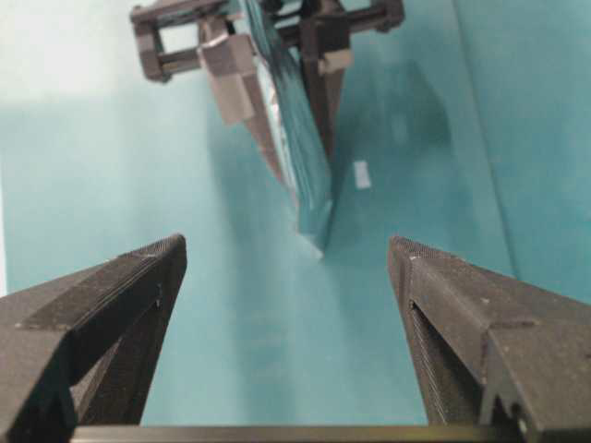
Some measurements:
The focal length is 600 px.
How much distance separates the camera from pixel <135, 61>? [cm] No need to be exact. Number only.
43
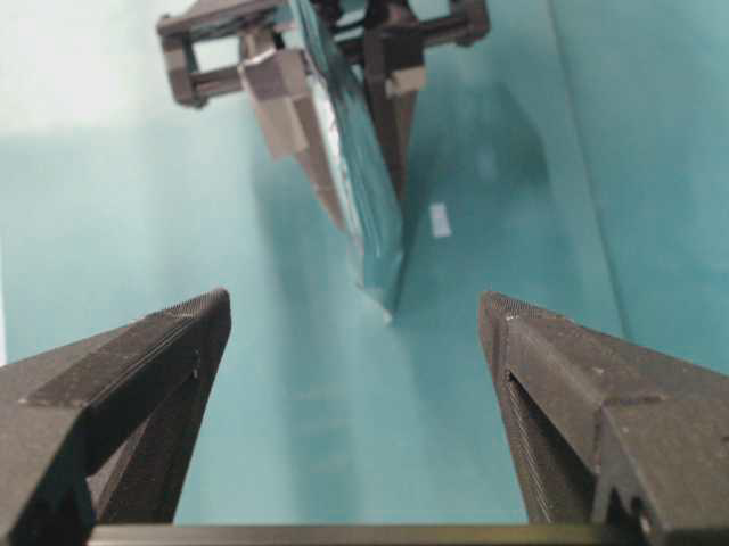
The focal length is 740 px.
How much distance separates the camera from pixel <272, 491>? [cm] No need to be exact. Number only.
39
